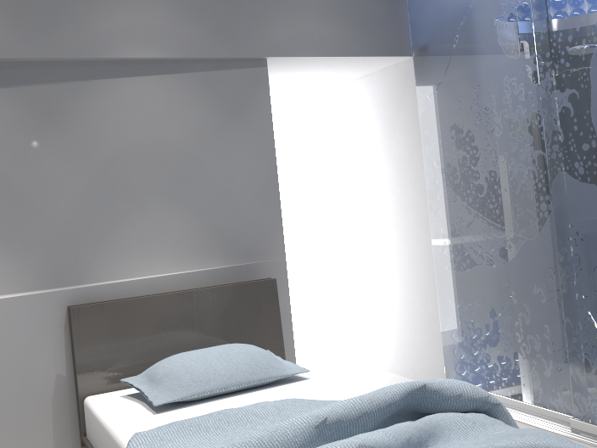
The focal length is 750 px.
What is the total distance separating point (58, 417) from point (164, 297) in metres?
0.72

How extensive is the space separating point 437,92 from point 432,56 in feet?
0.68

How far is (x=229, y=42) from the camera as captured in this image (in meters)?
3.95

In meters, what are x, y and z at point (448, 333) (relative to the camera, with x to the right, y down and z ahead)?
(0.87, 0.63, 4.44)

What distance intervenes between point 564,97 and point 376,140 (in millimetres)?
1707

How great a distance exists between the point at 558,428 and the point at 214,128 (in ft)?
7.39

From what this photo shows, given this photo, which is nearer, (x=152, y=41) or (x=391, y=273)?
(x=152, y=41)

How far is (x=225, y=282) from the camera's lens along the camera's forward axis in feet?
12.9

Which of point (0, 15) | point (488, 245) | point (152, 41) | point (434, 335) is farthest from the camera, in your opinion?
point (434, 335)

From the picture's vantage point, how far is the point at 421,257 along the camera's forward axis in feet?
15.2

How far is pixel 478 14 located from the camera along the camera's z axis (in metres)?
3.89

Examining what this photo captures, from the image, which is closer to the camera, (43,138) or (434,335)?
(43,138)

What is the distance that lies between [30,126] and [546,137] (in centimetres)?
244

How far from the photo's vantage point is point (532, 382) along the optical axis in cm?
384

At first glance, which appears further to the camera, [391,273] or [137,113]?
[391,273]

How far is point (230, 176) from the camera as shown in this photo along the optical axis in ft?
13.1

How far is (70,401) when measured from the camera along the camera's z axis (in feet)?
11.4

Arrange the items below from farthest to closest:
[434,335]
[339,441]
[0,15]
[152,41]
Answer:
[434,335]
[152,41]
[0,15]
[339,441]

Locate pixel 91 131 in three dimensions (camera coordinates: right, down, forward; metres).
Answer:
(-1.03, -0.45, 3.68)

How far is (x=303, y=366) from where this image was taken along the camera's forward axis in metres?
5.57

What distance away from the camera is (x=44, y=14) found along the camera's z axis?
352 centimetres

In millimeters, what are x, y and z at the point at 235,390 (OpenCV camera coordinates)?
(-266, 697, 3182)

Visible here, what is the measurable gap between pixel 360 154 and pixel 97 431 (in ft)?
9.09
